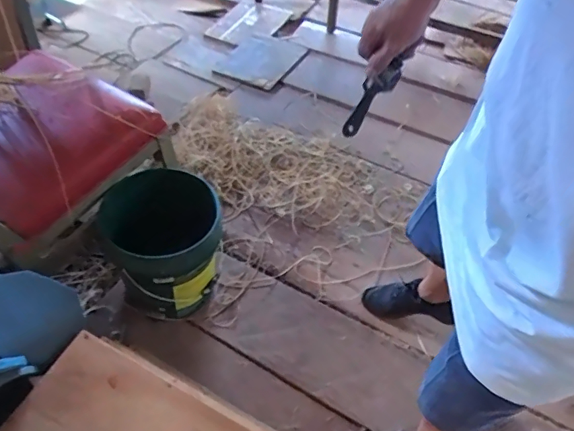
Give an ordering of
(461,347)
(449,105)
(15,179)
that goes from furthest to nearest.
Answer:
(449,105) → (15,179) → (461,347)

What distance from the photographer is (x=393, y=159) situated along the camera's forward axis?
5.768 ft

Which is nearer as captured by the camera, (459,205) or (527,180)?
(527,180)

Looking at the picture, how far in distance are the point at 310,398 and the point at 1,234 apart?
82.9 cm

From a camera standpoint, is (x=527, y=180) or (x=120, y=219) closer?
(x=527, y=180)

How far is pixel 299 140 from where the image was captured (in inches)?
70.52

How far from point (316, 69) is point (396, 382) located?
1.402m

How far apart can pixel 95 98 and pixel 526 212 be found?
3.441ft

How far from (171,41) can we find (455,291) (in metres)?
1.957

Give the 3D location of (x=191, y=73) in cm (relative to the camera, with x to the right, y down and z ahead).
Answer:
(-40.7, -60.5, 201.2)

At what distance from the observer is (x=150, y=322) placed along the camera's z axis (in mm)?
1293

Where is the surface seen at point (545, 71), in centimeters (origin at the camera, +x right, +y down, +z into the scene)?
(17.5, -9.8, 33.2)

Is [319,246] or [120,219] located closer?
[120,219]

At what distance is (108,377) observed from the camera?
87.5cm

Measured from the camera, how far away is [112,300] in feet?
4.295

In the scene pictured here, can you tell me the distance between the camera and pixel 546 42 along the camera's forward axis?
32.5cm

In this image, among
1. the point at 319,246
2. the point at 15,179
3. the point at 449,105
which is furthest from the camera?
the point at 449,105

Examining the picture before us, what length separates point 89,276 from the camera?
1.463 metres

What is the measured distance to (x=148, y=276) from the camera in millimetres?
1099

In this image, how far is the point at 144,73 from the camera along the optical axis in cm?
194.1

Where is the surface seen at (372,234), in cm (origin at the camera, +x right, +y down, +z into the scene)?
(27.3, 5.9, 154.3)

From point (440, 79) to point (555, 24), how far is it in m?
1.807

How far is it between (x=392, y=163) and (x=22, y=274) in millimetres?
1275
